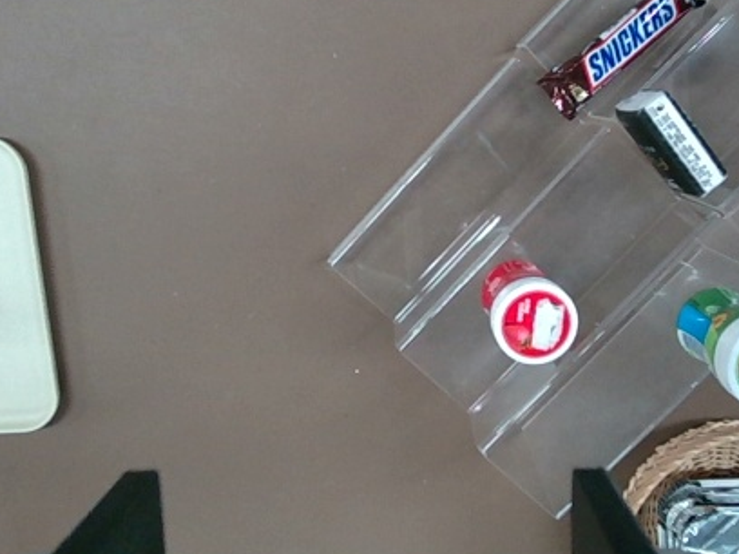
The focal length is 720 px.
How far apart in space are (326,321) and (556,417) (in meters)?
0.20

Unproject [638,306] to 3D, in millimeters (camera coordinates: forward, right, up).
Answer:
(506, 193, -22)

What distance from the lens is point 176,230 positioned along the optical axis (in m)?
0.61

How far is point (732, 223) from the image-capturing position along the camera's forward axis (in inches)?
21.05

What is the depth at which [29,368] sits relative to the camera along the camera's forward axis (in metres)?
0.65

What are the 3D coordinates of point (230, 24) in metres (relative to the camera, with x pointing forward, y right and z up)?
(0.567, -0.110, 0.201)

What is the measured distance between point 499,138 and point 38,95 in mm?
373

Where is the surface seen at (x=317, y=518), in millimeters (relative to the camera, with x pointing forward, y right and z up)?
(659, -45, -213)

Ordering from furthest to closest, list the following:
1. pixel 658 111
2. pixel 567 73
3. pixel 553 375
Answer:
pixel 553 375 > pixel 567 73 > pixel 658 111

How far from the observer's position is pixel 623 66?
1.647 feet

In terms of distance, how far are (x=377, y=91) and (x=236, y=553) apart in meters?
0.43

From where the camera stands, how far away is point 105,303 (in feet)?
2.06

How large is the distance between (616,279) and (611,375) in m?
0.09

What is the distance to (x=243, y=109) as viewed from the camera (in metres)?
0.58

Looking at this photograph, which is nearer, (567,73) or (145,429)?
(567,73)

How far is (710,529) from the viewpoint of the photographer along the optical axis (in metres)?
0.58

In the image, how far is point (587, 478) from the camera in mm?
131

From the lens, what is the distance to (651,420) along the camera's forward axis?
0.54 m

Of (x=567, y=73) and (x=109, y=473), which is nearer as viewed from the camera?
(x=567, y=73)

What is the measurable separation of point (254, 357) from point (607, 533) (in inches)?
20.97

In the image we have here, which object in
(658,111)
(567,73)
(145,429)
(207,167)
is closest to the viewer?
(658,111)

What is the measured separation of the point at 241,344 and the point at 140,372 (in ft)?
0.30
